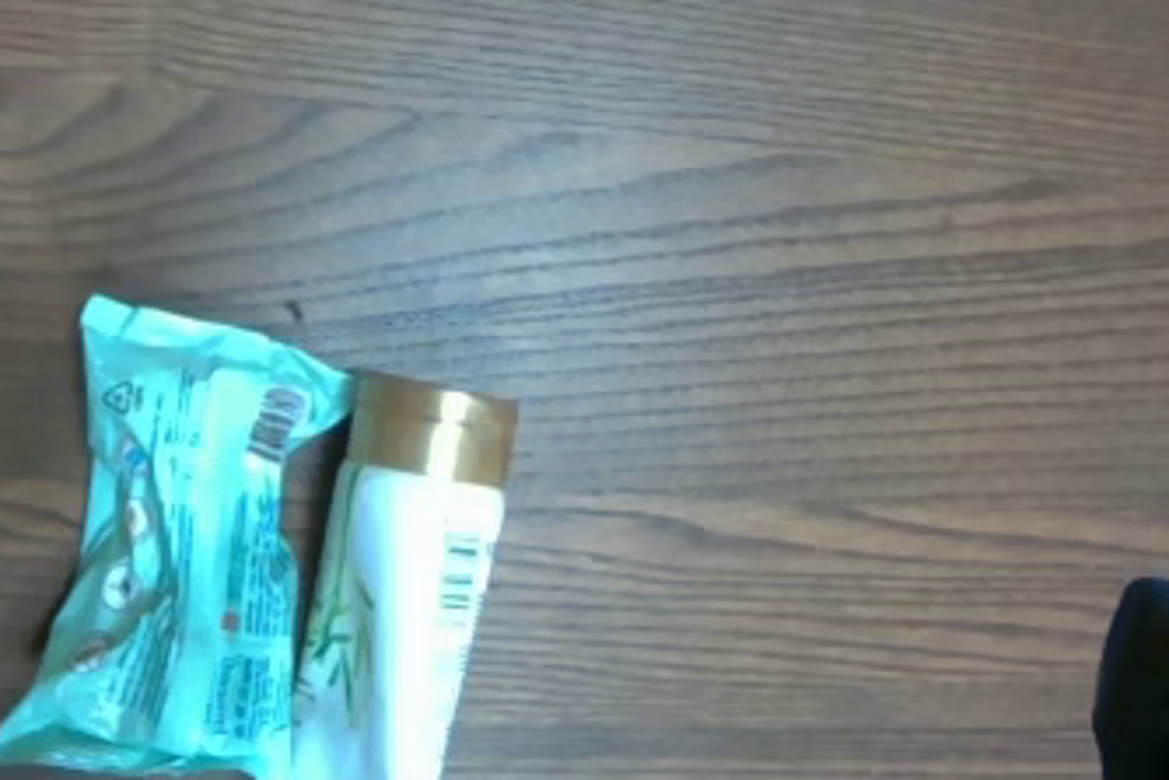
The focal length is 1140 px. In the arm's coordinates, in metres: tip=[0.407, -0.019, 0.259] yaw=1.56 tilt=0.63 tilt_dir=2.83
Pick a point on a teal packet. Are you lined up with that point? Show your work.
Teal packet: at (155, 697)
Where the gripper would land if it went straight down: (305, 465)
Offset right in the image ≈ -0.039 m
Offset up in the image ≈ -0.060 m
Image right, in the arm's axes = (cos(yaw), sin(yaw)) = (cos(1.56), sin(1.56)) = (0.011, 1.000)
Image up, in the arm's axes = (-sin(yaw), cos(yaw)) = (-1.000, 0.011)
Move = offset right × image right + offset up × image up = -0.039 × (0.011, 1.000) + (-0.060) × (-1.000, 0.011) = (0.060, -0.040) m
Target = tip + move = (0.407, -0.019) + (0.060, -0.040) = (0.467, -0.059) m
Length of the move = √(0.060² + (-0.040)²) = 0.072 m
Lined up (within 0.02 m)? 0.072 ≥ 0.02, so no
